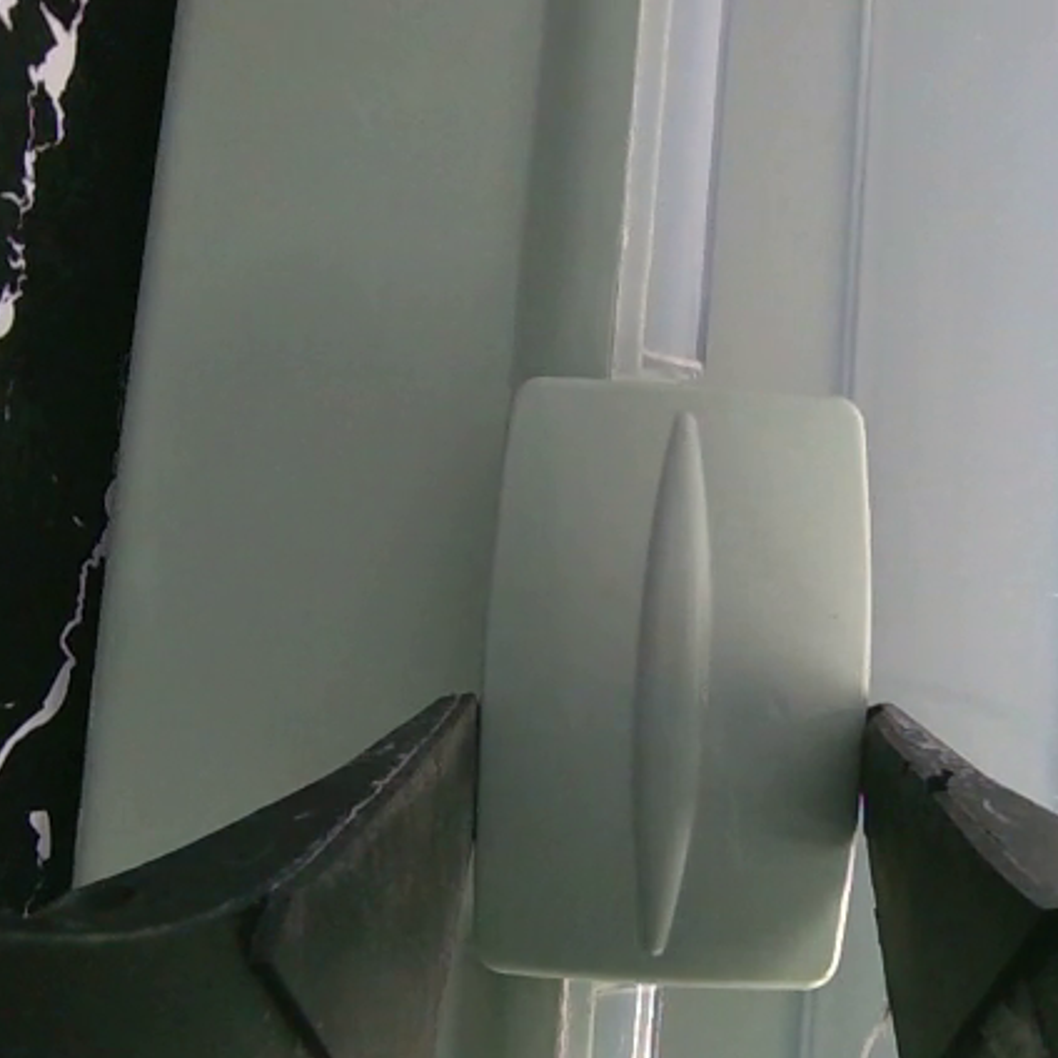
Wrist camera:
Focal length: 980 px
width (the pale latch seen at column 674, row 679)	55 mm.
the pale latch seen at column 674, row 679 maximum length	88 mm.
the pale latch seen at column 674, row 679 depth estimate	139 mm.
